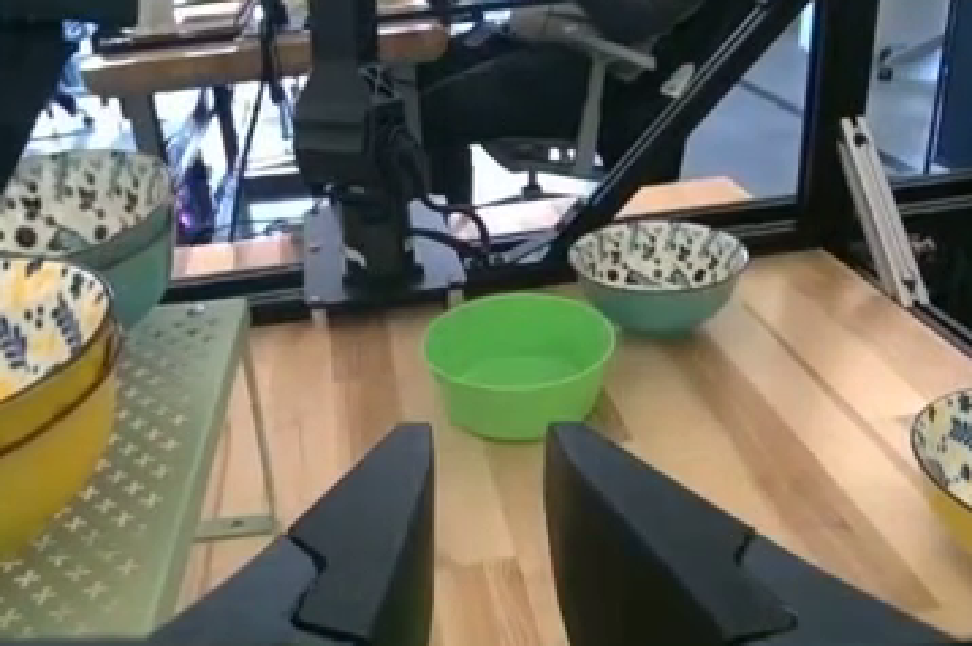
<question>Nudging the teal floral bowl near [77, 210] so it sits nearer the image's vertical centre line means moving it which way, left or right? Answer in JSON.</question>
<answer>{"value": "right"}</answer>
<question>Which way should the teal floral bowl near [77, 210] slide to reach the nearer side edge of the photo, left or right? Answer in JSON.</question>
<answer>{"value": "left"}</answer>
